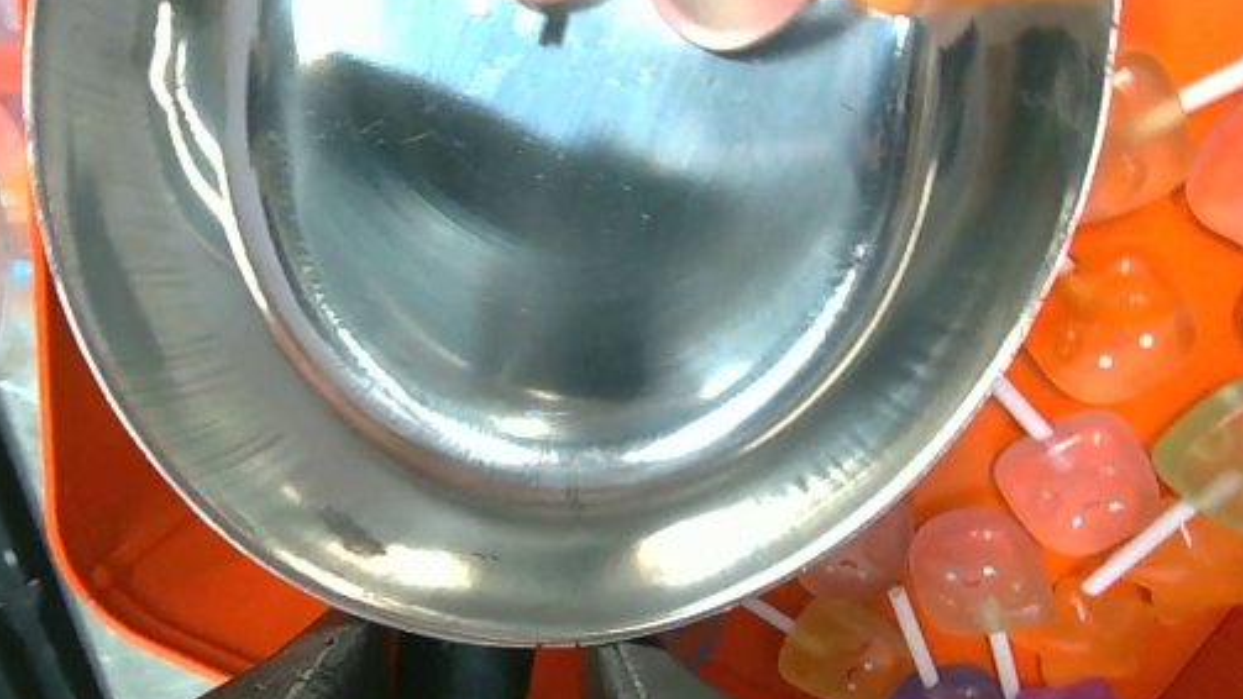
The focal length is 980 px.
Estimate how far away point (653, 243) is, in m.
0.12
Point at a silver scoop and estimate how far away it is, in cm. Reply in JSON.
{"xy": [532, 327], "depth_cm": 12.1}
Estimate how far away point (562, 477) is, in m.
0.12
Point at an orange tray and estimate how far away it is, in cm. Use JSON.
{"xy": [1207, 1], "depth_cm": 11.8}
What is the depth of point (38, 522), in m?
0.26
